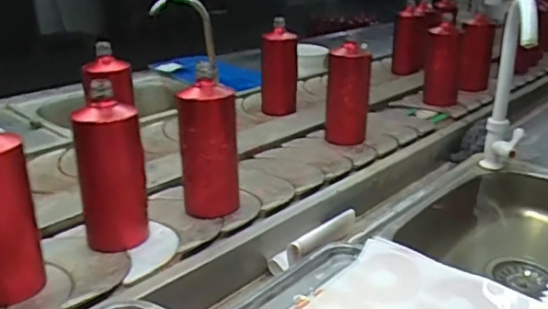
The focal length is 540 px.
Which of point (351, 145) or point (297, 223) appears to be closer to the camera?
point (297, 223)

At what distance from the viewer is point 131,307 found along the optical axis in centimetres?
53.8

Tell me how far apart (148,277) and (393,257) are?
298 millimetres

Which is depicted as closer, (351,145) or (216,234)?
(216,234)

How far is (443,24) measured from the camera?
1.276 metres

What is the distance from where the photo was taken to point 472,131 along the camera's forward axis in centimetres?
114.4

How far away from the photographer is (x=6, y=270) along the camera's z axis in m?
0.597

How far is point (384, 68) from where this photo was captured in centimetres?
173.2

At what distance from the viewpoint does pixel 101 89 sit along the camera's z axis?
68.1cm

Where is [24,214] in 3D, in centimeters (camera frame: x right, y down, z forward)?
(-27.5, 6.6, 59.9)

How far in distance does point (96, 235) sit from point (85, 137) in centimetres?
13.9

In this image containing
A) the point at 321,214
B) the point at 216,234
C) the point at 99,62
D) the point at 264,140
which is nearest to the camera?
the point at 216,234

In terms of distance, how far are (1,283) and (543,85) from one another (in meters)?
1.519

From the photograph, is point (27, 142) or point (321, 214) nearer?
point (321, 214)

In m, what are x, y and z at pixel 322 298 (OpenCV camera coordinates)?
(0.056, 0.166, 0.628)

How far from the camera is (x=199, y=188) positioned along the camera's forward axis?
0.790 metres

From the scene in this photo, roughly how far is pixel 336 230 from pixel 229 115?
0.218 metres

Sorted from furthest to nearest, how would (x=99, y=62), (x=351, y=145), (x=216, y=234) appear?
1. (x=351, y=145)
2. (x=99, y=62)
3. (x=216, y=234)

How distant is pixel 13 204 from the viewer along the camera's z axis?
23.09 inches

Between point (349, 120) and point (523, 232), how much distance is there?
13.61 inches

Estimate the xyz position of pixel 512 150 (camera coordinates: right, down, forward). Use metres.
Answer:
(0.429, -0.007, 0.980)

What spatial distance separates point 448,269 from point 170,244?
1.128 feet

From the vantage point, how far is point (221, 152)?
2.425 ft
